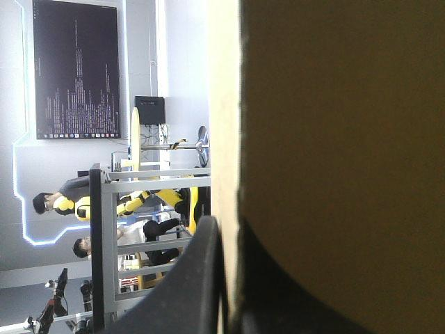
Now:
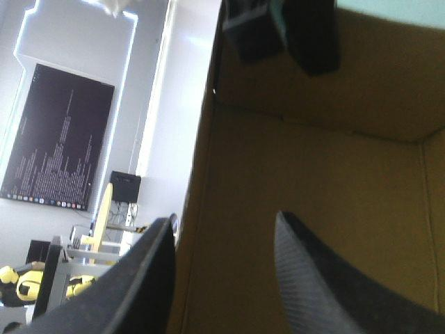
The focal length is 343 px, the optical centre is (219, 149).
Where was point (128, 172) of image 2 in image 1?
[151, 94]
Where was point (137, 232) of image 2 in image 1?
[171, 148]
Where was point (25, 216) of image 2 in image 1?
[66, 152]
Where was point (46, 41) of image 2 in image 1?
out of view
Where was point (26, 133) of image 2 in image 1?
[43, 73]
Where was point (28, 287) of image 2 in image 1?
[84, 210]
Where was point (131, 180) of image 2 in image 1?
[155, 102]
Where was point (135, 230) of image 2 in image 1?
[170, 147]
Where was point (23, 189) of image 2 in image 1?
[57, 128]
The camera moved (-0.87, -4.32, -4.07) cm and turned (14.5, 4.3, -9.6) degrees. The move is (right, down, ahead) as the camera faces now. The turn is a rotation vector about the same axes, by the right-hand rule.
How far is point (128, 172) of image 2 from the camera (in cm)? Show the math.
Same point in image 1: (151, 94)
Lens distortion: small
Without the rotation = (151, 94) rotated by (-14.5, -4.3, 9.6) degrees = (128, 168)
Parallax in y = 168 - 172 = -4 px, too small to triangulate
Depth by eye: about 551.6 cm
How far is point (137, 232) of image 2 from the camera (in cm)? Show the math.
Same point in image 1: (171, 148)
Lens distortion: small
Without the rotation = (171, 148) rotated by (-14.5, -4.3, 9.6) degrees = (136, 226)
Parallax in y = 226 - 232 = -6 px, too small to triangulate
Depth by eye: about 336.0 cm
